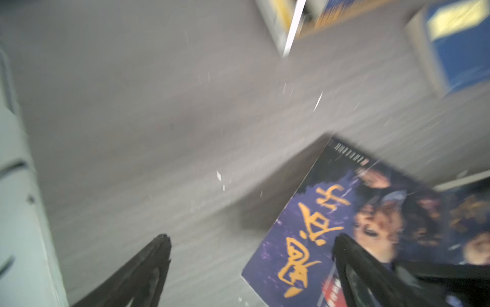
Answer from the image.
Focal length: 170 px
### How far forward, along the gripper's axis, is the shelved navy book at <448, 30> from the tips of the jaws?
Estimated 25.8 centimeters.

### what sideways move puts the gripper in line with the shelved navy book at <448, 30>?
Best guess: 32.0 centimeters to the right.

